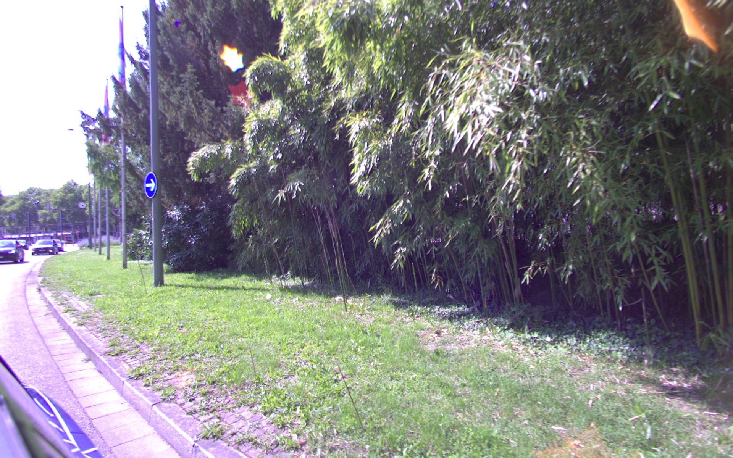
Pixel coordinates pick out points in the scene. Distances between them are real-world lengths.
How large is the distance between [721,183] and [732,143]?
0.71 m

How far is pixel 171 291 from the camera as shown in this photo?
859 cm

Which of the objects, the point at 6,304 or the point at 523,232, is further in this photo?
the point at 6,304

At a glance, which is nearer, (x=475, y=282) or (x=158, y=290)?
(x=475, y=282)

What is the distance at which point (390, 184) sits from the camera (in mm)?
5202

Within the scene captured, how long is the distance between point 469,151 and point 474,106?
2.51 meters

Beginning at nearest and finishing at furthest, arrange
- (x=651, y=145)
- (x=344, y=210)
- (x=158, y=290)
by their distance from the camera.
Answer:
(x=651, y=145)
(x=344, y=210)
(x=158, y=290)

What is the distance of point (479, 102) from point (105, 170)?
22575 mm

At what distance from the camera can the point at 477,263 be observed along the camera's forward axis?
514 cm

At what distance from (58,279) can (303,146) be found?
1048cm

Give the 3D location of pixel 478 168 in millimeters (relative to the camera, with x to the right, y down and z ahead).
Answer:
(1433, -703, 4622)

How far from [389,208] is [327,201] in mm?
1194

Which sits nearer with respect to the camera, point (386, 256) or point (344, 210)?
point (344, 210)

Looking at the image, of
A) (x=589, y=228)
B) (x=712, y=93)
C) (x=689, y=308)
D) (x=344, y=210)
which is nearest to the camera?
(x=712, y=93)

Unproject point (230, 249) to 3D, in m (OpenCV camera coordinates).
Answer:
(-4.42, 0.73, 12.90)

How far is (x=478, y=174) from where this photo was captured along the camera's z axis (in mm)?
4814

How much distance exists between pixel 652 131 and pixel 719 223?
1.24 meters

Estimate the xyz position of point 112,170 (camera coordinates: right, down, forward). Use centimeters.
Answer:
(-1301, -292, 1993)

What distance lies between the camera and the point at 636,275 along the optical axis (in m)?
4.15

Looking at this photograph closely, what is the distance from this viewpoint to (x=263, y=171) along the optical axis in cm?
813

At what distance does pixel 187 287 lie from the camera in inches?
346

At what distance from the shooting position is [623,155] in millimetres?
3227

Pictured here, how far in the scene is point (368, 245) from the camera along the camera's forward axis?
25.7ft
